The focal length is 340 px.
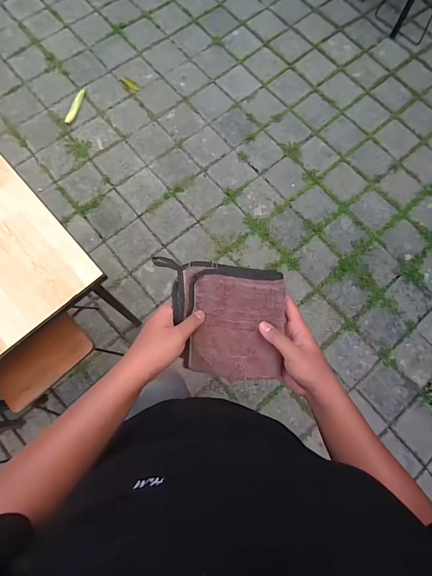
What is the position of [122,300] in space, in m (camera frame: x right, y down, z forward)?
(-0.446, 0.061, 1.633)

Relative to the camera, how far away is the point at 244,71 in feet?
6.767

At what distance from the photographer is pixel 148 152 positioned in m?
1.893

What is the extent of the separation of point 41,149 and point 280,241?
4.490 ft

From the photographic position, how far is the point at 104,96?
1981mm

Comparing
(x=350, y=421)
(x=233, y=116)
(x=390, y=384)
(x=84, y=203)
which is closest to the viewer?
(x=350, y=421)

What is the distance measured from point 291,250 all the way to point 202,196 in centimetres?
54.1

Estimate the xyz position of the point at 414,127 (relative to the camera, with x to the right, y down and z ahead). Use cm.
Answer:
(112.4, -90.6, 193.4)

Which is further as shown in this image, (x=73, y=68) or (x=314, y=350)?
(x=73, y=68)

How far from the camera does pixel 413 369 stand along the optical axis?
5.175ft

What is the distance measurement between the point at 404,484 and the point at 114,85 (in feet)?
7.500

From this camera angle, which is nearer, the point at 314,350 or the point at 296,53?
the point at 314,350

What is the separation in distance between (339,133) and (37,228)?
5.670 feet

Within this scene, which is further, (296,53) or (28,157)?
(296,53)

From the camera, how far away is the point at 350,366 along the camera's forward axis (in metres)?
1.560

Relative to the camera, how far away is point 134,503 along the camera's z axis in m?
0.232

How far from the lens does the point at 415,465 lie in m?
1.446

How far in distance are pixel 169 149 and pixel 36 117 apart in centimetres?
76.9

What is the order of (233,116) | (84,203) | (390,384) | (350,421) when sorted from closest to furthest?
(350,421) < (390,384) < (84,203) < (233,116)

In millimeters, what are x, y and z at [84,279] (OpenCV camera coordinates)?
(-321, -21, 836)

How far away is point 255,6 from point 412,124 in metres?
1.263

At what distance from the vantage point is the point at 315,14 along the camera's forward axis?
2.194 metres

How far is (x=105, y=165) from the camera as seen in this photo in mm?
1849
